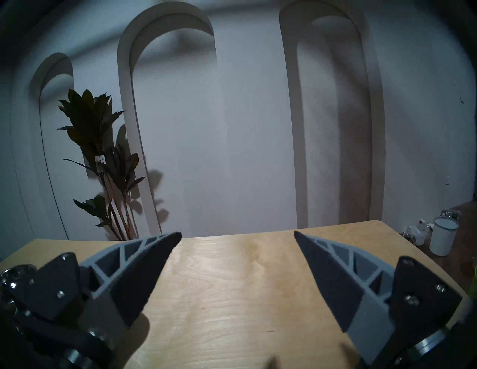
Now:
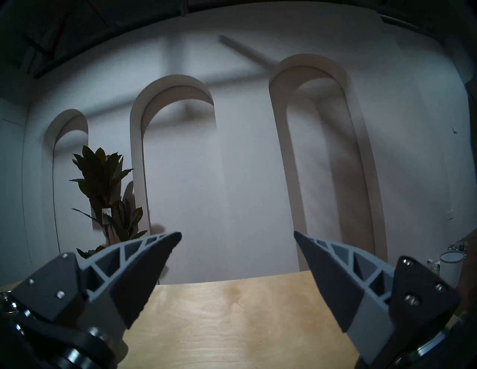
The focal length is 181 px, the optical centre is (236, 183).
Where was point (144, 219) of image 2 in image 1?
[141, 165]
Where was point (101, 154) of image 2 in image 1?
[88, 97]
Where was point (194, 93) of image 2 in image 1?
[191, 22]
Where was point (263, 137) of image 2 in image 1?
[270, 75]
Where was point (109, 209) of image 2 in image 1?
[102, 156]
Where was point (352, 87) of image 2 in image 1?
[369, 31]
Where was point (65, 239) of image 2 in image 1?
[60, 191]
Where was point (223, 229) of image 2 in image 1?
[223, 175]
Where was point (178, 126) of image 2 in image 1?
[171, 60]
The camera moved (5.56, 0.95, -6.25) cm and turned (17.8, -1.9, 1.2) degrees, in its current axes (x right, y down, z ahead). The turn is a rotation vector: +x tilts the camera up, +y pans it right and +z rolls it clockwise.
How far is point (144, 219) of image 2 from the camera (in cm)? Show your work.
Same point in image 1: (141, 165)
Lens distortion: small
Without the rotation = (141, 165) rotated by (-17.8, 1.9, -1.2) degrees = (147, 224)
Parallax in y = 224 - 219 = 5 px, too small to triangulate
Depth: about 164.1 cm
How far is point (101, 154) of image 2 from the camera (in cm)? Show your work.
Same point in image 1: (88, 97)
Lens distortion: too large to triangulate
Depth: about 126.0 cm
